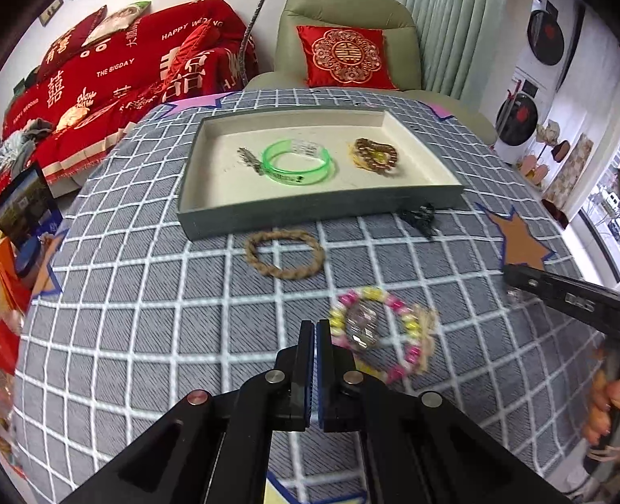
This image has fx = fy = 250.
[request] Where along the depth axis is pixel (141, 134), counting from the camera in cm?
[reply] The camera is 34.6 cm from pixel (141, 134).
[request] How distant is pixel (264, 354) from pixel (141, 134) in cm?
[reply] 44.8 cm or so.
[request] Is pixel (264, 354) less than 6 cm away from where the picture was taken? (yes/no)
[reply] No.
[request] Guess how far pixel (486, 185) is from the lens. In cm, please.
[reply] 30.1 cm or so.
